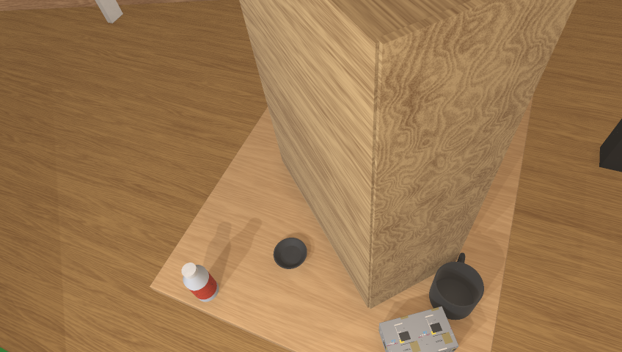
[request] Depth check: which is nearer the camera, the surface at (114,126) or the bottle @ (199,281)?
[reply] the bottle @ (199,281)
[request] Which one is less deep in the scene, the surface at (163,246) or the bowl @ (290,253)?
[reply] the bowl @ (290,253)
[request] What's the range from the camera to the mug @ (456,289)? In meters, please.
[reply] 0.832 metres
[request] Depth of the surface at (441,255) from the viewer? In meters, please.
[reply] 0.783 metres
